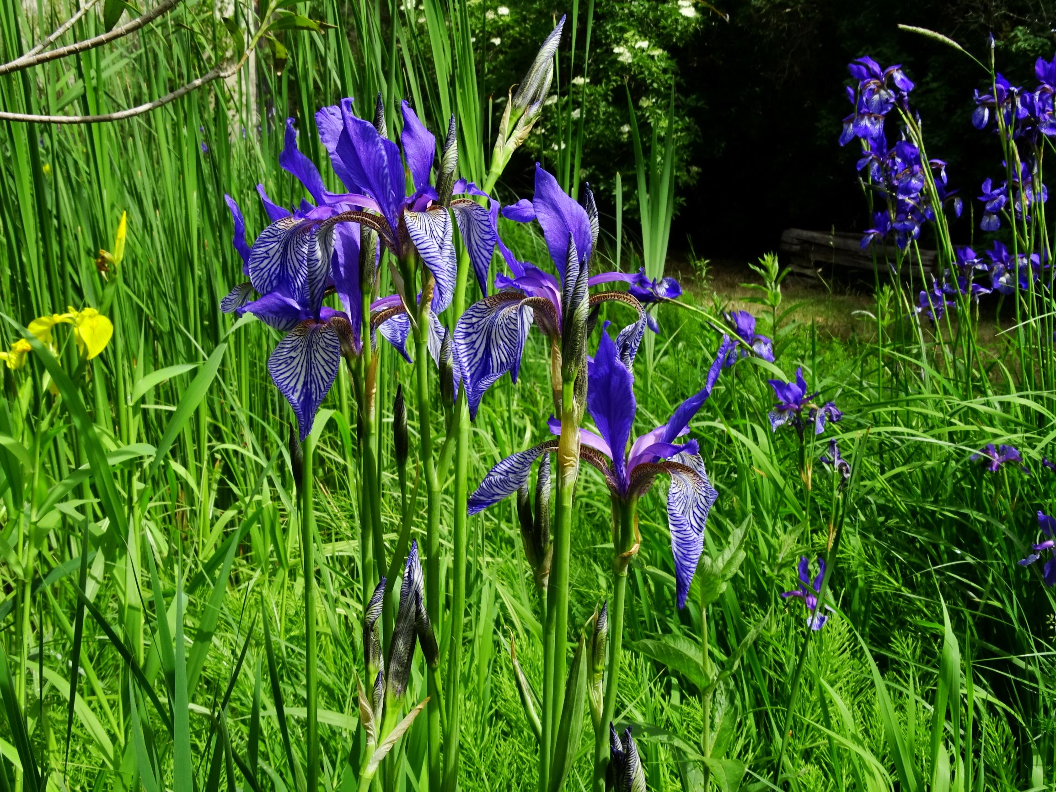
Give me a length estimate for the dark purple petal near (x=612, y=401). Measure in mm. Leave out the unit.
58

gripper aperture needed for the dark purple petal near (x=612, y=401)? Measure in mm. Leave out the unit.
17

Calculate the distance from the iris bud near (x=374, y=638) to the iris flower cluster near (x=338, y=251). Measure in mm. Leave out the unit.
146

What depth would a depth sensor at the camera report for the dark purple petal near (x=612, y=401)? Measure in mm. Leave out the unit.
485

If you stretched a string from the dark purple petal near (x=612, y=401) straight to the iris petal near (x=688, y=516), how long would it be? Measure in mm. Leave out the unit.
50

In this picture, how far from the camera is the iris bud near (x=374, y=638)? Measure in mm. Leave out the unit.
462

